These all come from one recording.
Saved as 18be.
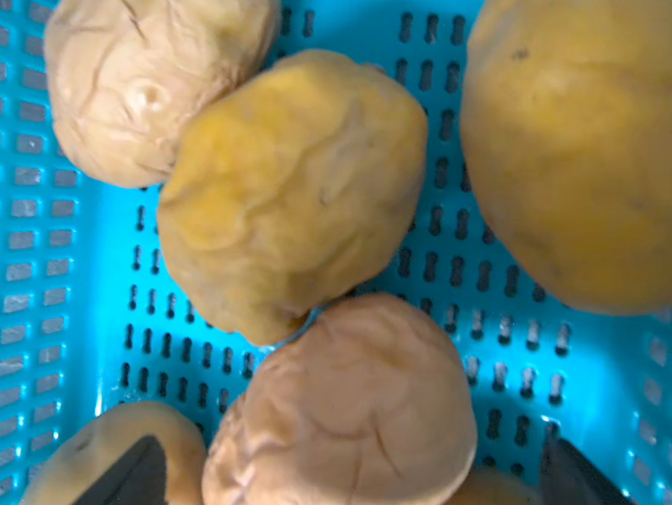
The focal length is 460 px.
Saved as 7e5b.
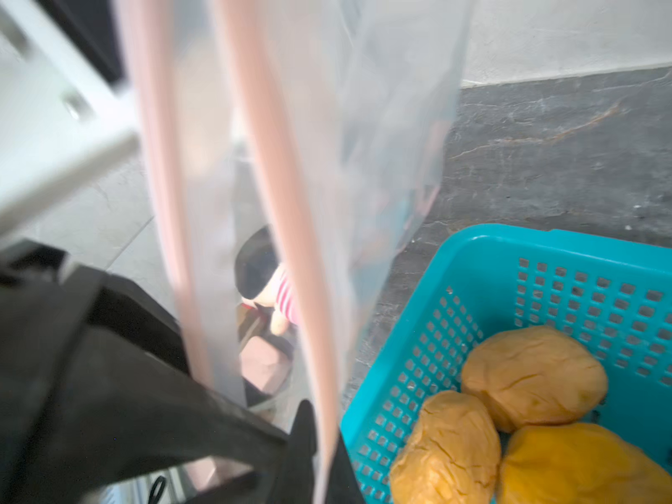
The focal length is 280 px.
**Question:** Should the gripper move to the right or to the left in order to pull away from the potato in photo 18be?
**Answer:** left

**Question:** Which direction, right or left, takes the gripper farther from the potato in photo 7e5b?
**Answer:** left

